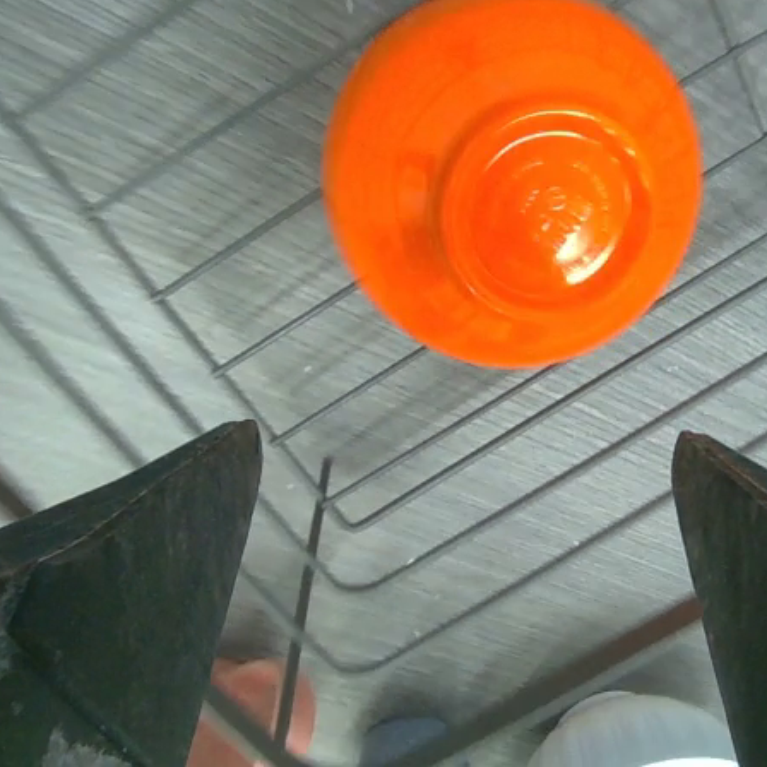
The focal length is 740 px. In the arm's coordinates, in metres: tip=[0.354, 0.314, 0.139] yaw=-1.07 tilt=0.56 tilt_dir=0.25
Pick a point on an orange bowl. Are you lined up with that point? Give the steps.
Orange bowl: at (514, 166)
Spot straight below the gripper: (412, 293)
Error right in the image ≈ 0.018 m
Error up in the image ≈ 0.051 m
Image right, in the arm's axes = (cos(yaw), sin(yaw)) = (cos(-1.07), sin(-1.07)) = (0.480, -0.877)
Image up, in the arm's axes = (-sin(yaw), cos(yaw)) = (0.877, 0.480)
Move = error right * image right + error up * image up = 0.018 * (0.480, -0.877) + 0.051 * (0.877, 0.480) = (0.053, 0.009) m
New position = tip + move = (0.354, 0.314) + (0.053, 0.009) = (0.407, 0.323) m
Length of the move = sqrt(0.053^2 + 0.009^2) = 0.054 m
Lined up (within 0.02 m)? 0.054 >= 0.02, so no
